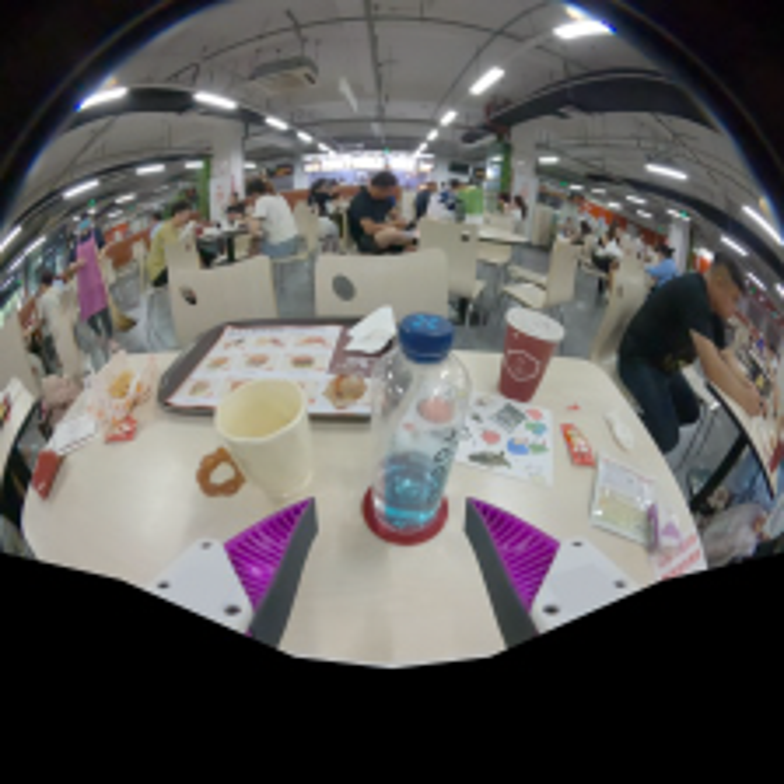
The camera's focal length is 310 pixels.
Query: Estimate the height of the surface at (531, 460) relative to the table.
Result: 0.0 centimeters
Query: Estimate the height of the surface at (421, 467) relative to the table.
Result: 14.1 centimeters
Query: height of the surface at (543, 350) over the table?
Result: 9.9 centimeters
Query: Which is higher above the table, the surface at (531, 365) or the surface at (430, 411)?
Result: the surface at (430, 411)
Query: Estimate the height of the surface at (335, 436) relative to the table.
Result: 0.0 centimeters
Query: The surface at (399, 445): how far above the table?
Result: 15.7 centimeters
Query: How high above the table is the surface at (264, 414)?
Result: 6.5 centimeters
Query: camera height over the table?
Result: 28.7 centimeters
